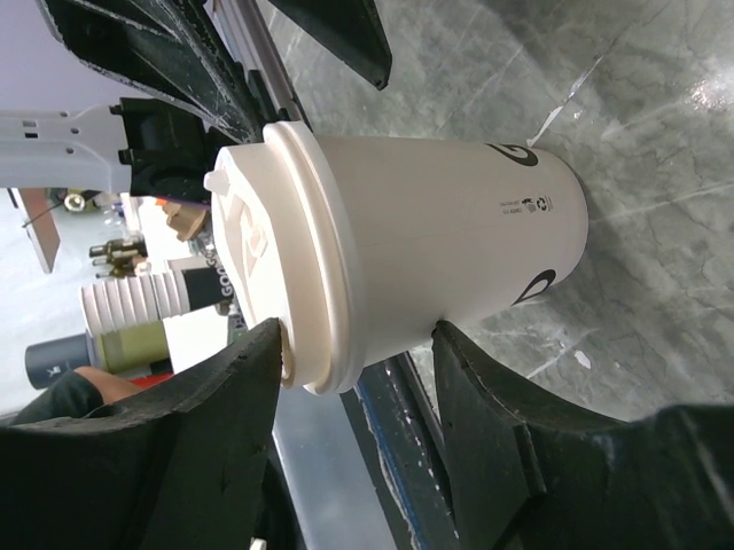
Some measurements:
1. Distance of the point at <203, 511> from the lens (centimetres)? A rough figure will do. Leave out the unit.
8
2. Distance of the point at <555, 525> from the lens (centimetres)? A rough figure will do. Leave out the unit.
6
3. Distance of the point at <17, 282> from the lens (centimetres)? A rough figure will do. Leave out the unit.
258
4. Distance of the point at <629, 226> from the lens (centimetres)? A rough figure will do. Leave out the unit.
16
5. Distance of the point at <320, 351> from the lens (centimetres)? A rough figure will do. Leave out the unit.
13
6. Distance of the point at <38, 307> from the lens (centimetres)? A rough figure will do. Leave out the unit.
257
